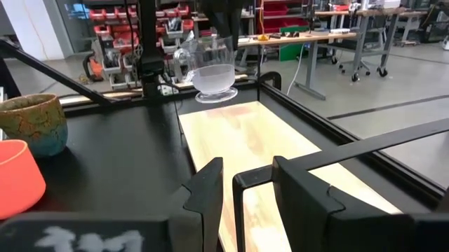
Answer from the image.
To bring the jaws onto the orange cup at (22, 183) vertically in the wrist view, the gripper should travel 13.3 cm down.
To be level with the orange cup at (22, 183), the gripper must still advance 17.4 cm.
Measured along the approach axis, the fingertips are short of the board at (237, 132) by 31.0 cm.
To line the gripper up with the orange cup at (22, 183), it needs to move 30.2 cm left.
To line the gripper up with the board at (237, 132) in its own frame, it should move 1.1 cm right and 11.0 cm down.
